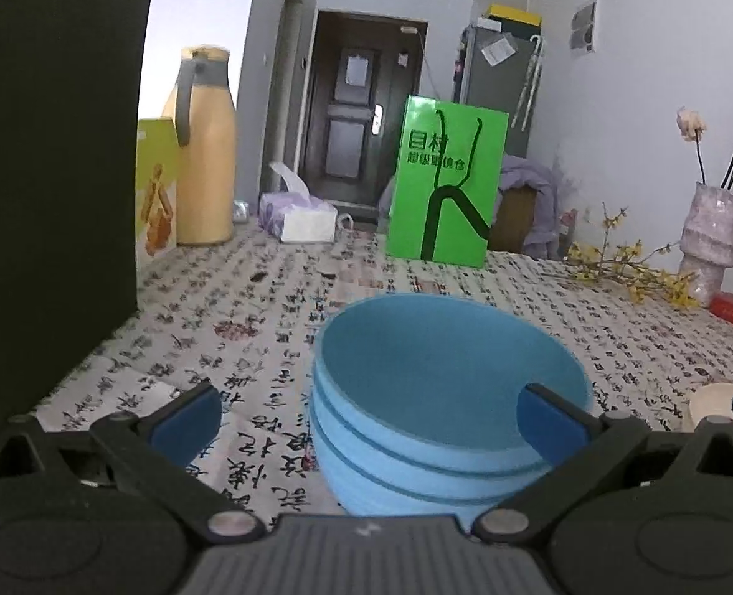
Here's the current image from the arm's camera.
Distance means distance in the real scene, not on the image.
### How far does the spot at pixel (309,213) sit from the spot at pixel (704,196)?
81.2 centimeters

### So how far away from us is the spot at pixel (704,196) in this picture?
77.1 centimeters

### how far away is the spot at pixel (509,460) from the camera in this shot
19.2 centimeters

